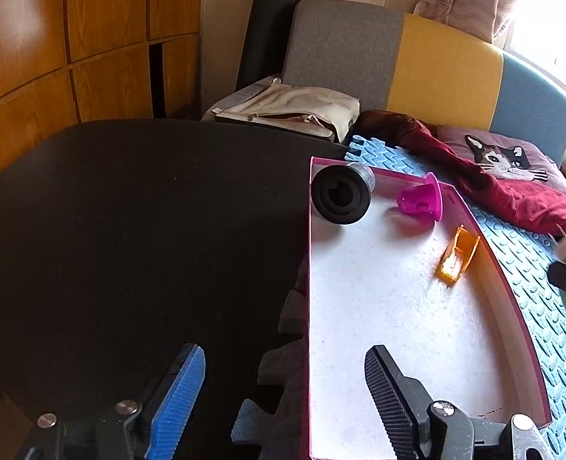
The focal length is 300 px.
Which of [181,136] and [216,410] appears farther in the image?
[181,136]

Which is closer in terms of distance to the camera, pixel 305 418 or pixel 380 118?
pixel 305 418

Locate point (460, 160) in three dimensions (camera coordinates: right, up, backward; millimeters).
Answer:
(285, 122, -407)

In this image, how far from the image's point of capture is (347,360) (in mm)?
177

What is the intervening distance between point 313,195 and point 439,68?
0.868 metres

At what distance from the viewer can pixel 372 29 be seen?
79.7cm

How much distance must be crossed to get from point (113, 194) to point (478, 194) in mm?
508

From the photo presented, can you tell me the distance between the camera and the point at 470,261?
0.859 ft

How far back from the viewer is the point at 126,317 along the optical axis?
207 millimetres

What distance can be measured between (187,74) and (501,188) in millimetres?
1285

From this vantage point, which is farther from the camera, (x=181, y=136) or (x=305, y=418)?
(x=181, y=136)

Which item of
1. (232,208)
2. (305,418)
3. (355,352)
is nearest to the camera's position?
(305,418)

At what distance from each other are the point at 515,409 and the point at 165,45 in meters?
1.363

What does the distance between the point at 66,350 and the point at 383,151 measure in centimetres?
49.2

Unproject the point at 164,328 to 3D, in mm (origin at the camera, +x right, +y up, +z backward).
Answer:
(-91, -73, -203)

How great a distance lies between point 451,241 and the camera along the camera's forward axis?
0.268m

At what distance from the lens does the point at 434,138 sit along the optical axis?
45.2 centimetres

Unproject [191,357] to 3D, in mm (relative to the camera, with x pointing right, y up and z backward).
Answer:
(-34, -46, -98)

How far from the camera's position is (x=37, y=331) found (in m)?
0.183

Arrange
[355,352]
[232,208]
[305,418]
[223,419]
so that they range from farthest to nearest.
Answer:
[232,208] → [355,352] → [223,419] → [305,418]

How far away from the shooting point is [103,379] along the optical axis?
164mm

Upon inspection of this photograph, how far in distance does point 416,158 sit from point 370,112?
38.4cm

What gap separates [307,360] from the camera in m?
0.148
